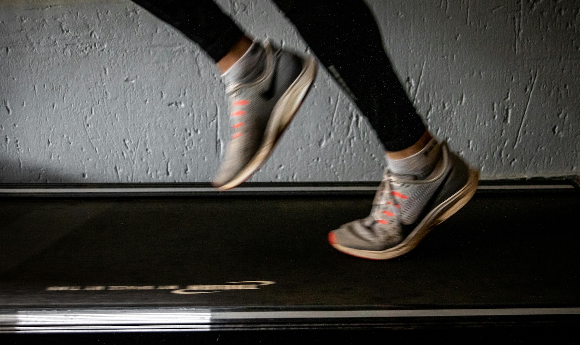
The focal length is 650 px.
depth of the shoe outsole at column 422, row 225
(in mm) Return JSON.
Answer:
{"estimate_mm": 1166}
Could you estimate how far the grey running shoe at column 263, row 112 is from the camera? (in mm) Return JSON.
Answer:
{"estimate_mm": 1061}
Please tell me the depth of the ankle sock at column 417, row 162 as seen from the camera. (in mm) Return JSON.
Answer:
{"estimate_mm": 1123}
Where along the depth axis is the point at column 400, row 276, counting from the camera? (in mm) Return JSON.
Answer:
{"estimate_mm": 1143}
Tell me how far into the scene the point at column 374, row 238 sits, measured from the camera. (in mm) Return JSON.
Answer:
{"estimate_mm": 1193}
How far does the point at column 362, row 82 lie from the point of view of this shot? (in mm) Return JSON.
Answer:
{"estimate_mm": 1055}
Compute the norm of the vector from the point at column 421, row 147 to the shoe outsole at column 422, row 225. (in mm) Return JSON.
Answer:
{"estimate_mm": 149}
